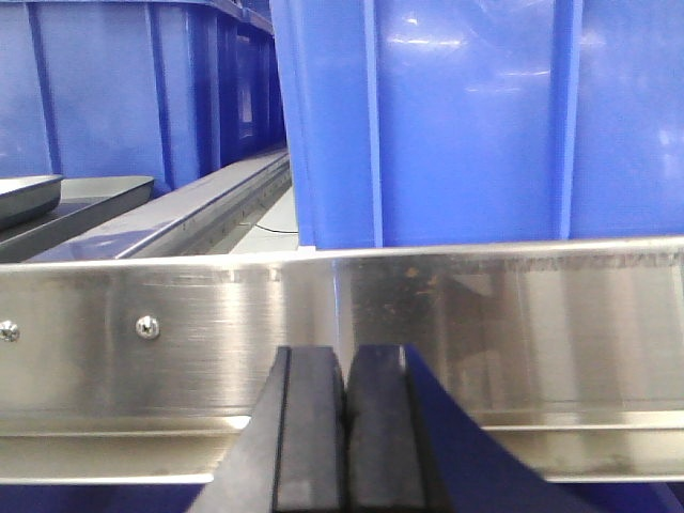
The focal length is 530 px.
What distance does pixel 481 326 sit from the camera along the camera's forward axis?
8.08 inches

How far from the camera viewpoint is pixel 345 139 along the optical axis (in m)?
0.205

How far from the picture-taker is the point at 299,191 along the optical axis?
0.228m

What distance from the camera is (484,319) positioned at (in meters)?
0.206

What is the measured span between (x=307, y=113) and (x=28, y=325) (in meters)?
0.136

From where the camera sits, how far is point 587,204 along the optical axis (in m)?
0.211

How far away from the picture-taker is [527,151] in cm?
20.3

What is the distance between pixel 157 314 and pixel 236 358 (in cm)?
3.5

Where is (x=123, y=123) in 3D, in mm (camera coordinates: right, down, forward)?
(-182, -97, 445)

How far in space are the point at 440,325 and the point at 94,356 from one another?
135mm

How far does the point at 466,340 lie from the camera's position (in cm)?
20.5

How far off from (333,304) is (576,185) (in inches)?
4.19

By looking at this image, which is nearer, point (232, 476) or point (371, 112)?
point (232, 476)

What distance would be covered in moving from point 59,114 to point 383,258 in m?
0.360

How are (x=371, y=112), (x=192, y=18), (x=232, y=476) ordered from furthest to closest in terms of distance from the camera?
(x=192, y=18) → (x=371, y=112) → (x=232, y=476)

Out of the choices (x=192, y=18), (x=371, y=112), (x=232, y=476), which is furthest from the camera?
(x=192, y=18)

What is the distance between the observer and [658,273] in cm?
20.6

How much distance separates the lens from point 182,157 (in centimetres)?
45.7

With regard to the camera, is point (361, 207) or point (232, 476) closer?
point (232, 476)

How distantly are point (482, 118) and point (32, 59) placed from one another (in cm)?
39.2

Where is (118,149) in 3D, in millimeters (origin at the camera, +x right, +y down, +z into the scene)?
(-190, -77, 453)

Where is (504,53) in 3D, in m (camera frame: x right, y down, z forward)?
(0.060, -0.067, 0.194)
